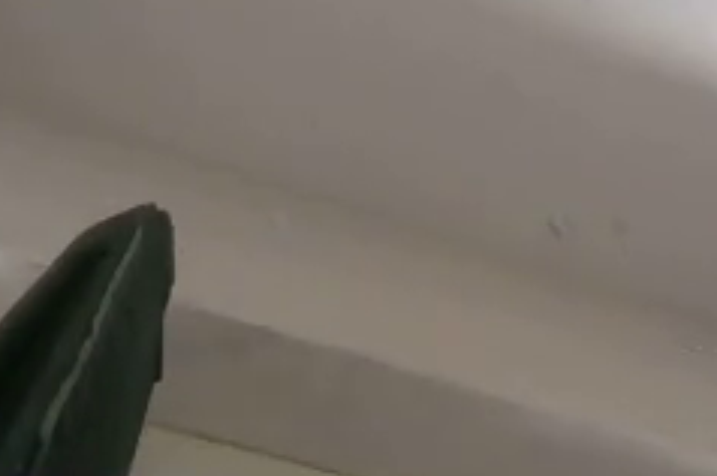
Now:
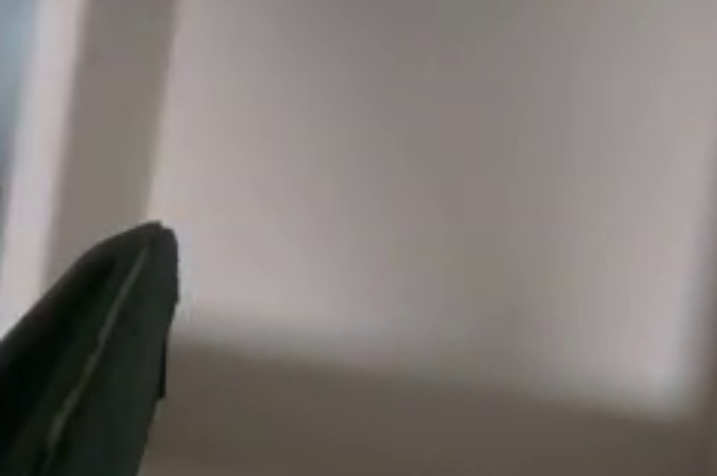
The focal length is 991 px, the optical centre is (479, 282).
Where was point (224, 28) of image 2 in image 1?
out of view
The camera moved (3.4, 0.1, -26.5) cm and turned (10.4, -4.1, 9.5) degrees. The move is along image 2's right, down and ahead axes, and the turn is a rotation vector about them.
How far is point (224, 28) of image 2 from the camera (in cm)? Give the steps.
Same point in image 1: out of view, so can't triangulate
Estimated depth: about 52.5 cm
